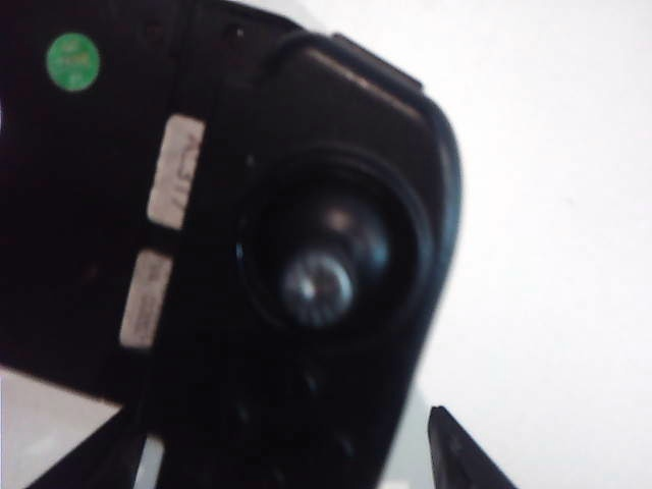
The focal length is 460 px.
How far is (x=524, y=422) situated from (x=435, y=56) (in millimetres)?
94

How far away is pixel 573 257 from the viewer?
0.111 metres

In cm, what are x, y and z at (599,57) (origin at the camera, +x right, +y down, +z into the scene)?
(5.7, -4.0, 9.9)

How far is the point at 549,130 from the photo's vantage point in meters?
0.104

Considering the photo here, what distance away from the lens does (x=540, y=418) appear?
0.397 feet

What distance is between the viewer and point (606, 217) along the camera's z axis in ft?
0.355

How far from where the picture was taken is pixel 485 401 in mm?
121

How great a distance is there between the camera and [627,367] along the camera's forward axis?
11.7cm

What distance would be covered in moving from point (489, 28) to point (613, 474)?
118 mm

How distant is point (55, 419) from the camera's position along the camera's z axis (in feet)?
0.465

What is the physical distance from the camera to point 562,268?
111 mm

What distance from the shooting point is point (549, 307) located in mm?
113

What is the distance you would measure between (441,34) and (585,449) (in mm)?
111

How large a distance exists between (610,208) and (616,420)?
56 mm

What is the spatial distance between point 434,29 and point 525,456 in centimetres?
11.1

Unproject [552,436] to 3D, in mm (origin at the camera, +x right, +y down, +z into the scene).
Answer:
(58, 51, 122)

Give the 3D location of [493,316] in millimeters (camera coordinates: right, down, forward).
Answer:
(40, 18, 115)

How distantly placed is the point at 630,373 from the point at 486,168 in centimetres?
6.5
